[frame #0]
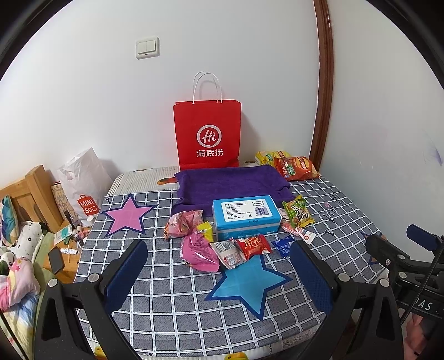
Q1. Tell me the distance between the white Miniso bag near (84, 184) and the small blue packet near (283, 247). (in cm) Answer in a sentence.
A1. distance from the white Miniso bag near (84, 184) to the small blue packet near (283, 247) is roughly 69.1 cm

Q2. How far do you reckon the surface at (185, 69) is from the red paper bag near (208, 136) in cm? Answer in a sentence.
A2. The vector from the surface at (185, 69) to the red paper bag near (208, 136) has a length of 28.7 cm.

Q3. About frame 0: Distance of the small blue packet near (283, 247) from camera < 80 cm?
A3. yep

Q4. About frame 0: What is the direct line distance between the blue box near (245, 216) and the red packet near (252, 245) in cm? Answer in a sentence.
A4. As the crow flies, the blue box near (245, 216) to the red packet near (252, 245) is 6.8 cm.

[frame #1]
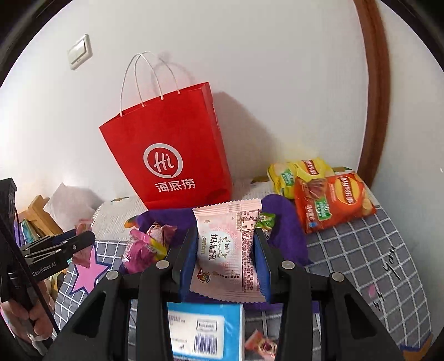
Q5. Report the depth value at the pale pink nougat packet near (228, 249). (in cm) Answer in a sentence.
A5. From the lens, the pale pink nougat packet near (228, 249) is about 10.0 cm away.

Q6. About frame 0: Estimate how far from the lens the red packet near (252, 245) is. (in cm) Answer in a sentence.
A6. Relative to the camera, the red packet near (252, 245) sits at a depth of 35.8 cm.

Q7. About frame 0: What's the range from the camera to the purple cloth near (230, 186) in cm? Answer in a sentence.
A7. The estimated depth of the purple cloth near (230, 186) from the camera is 58.1 cm.

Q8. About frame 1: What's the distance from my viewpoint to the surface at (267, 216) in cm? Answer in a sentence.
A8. Measured from the camera, the surface at (267, 216) is 30.7 cm away.

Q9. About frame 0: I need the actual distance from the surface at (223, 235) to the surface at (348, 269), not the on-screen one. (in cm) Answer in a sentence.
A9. distance from the surface at (223, 235) to the surface at (348, 269) is roughly 32.7 cm

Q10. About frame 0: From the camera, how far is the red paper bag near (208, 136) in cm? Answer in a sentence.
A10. Along the camera's viewing axis, the red paper bag near (208, 136) is 56.0 cm out.

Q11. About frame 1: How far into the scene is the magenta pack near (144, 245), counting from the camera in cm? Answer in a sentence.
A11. Looking through the camera, the magenta pack near (144, 245) is about 28.2 cm away.

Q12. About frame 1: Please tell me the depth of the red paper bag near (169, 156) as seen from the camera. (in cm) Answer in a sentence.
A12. Looking through the camera, the red paper bag near (169, 156) is about 30.9 cm away.

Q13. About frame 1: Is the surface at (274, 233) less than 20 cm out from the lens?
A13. nope

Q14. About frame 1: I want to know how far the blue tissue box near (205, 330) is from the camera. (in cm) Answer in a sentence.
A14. Along the camera's viewing axis, the blue tissue box near (205, 330) is 16.1 cm out.

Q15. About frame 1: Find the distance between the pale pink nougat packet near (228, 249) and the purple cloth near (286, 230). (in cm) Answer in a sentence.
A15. The pale pink nougat packet near (228, 249) and the purple cloth near (286, 230) sit about 22.1 cm from each other.

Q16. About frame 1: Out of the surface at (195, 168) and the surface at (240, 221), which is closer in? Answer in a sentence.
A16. For the surface at (195, 168) versus the surface at (240, 221), closer to the camera is the surface at (240, 221).

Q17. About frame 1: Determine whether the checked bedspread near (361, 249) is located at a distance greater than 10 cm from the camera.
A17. yep

